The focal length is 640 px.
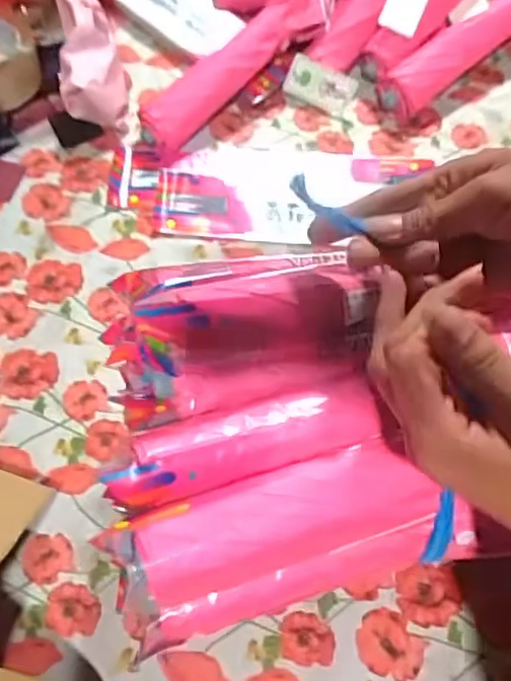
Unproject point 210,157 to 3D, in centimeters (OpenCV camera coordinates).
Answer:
(-4.7, -19.1, 66.6)

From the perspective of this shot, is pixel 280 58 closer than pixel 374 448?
No

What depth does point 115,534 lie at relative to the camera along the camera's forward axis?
32.2 cm

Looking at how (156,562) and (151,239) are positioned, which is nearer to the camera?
(156,562)

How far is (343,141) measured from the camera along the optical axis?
2.273 feet

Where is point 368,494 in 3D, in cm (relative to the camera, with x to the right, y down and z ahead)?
(6.2, 8.5, 35.4)

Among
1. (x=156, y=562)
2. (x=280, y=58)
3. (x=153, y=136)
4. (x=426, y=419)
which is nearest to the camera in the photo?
(x=426, y=419)

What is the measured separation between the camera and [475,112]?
28.53 inches

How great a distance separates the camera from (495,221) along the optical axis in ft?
1.056

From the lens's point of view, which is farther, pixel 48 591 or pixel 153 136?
pixel 153 136

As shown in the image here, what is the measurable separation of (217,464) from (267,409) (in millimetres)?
42

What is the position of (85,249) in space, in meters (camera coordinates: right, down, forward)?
(-0.165, -0.088, 0.614)

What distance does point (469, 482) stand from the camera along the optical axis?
0.886 feet

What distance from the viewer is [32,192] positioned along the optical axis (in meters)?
0.632

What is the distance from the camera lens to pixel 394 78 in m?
0.685

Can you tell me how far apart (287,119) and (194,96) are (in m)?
0.110

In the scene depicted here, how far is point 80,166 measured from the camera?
651mm

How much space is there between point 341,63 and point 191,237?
26.1cm

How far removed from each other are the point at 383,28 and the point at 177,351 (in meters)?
0.520

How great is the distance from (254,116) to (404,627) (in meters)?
0.525

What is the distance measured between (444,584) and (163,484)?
0.899 feet

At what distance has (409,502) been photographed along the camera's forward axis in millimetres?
364

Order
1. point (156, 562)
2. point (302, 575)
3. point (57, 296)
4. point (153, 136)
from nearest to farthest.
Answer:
point (156, 562), point (302, 575), point (57, 296), point (153, 136)
